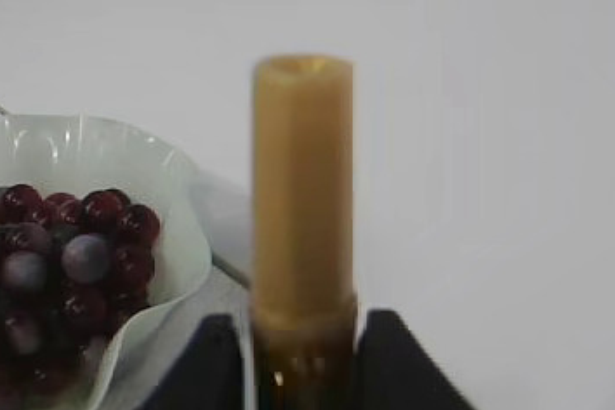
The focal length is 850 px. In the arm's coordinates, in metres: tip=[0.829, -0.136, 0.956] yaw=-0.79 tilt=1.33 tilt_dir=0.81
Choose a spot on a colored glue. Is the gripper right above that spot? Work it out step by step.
Colored glue: pixel (301, 294)
Going straight down, the gripper lands at: (292, 338)
Error right in the picture ~ 0.004 m
Error up in the picture ~ -0.010 m (measured in the arm's xy plane; from this camera angle, the point appears above the landing spot)
Picture right, in the arm's axes = (cos(yaw), sin(yaw)) = (cos(-0.79), sin(-0.79)) = (0.704, -0.710)
Picture up, in the arm's axes = (-sin(yaw), cos(yaw)) = (0.710, 0.704)
Move = error right * picture right + error up * picture up = 0.004 * (0.704, -0.710) + (-0.010) * (0.710, 0.704) = (-0.004, -0.010) m
Goal = tip + move = (0.829, -0.136) + (-0.004, -0.010) = (0.825, -0.146) m
Length of the move = sqrt((-0.004)**2 + (-0.010)**2) = 0.011 m
Lined up (within 0.02 m)? 0.011 < 0.02, so yes
